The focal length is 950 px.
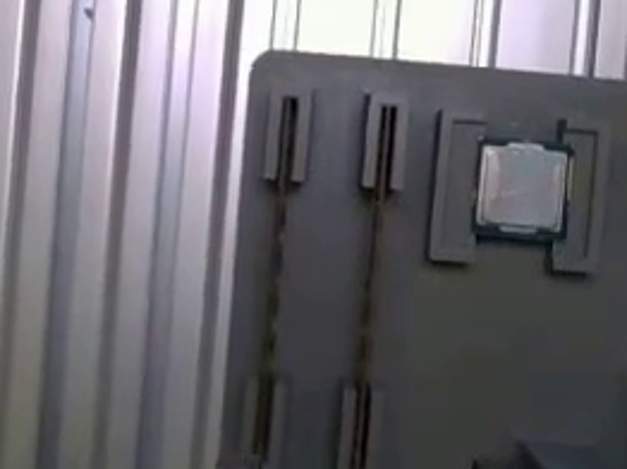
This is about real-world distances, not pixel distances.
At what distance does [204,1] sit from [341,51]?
5.7 centimetres

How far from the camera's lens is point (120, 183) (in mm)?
368

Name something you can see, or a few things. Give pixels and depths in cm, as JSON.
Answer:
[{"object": "ram", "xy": [362, 329], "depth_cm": 36.6}]

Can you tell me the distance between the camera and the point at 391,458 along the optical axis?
37.2 centimetres

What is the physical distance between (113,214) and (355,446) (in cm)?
12.8

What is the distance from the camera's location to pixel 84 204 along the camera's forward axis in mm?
368

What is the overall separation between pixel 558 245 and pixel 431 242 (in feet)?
0.16

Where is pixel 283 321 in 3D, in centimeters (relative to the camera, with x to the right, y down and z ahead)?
(-1.2, 3.3, 36.7)

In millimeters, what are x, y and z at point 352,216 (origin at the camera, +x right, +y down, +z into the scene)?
(15, -7, 364)

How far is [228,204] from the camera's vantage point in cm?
37.0

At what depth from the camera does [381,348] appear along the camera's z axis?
36.9 cm

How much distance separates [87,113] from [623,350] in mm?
228

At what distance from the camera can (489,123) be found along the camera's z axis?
36.1 centimetres

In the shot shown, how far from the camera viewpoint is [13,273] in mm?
369

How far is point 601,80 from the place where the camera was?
14.35 inches
